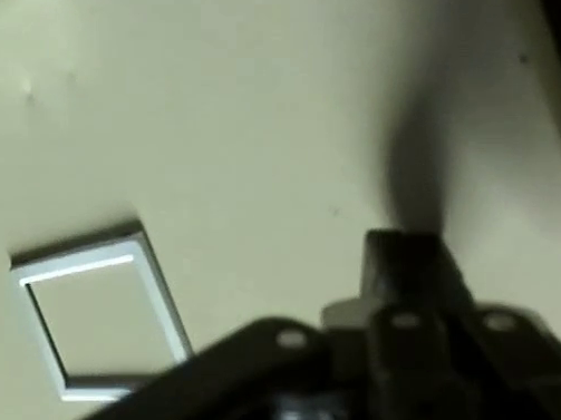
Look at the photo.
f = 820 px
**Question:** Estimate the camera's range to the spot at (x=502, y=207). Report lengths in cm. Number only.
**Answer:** 17.4

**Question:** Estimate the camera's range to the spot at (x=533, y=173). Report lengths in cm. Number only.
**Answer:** 16.7

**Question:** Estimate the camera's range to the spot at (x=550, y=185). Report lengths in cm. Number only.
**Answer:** 16.6

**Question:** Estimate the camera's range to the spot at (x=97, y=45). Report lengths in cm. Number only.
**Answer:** 24.7

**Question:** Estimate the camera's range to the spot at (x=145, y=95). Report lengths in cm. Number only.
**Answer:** 23.9

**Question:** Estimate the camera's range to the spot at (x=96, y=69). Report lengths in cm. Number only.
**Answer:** 25.1

